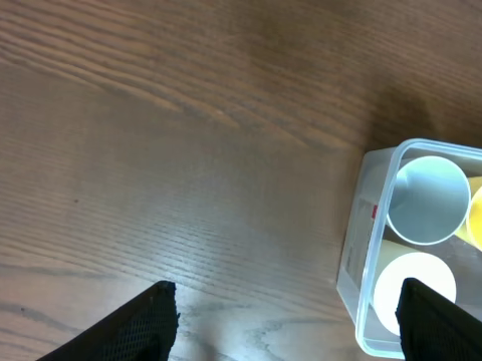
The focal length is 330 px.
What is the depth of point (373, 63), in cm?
34.8
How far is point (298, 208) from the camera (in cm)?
35.3
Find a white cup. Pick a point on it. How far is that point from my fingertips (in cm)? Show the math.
Where the fingertips would meet: pixel (277, 296), depth ≈ 9.5 cm
White cup: pixel (431, 194), depth ≈ 32.0 cm
Ahead = object depth - fingertip depth = 32.0 - 9.5 = 22.5 cm
Right of the fingertips ≈ 14.9 cm
Down from the fingertips ≈ -2.1 cm
Total distance = √(ahead² + right² + down²) = √(22.5² + 14.9² + (-2.1)²) = 27.1 cm
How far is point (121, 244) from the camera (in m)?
0.332
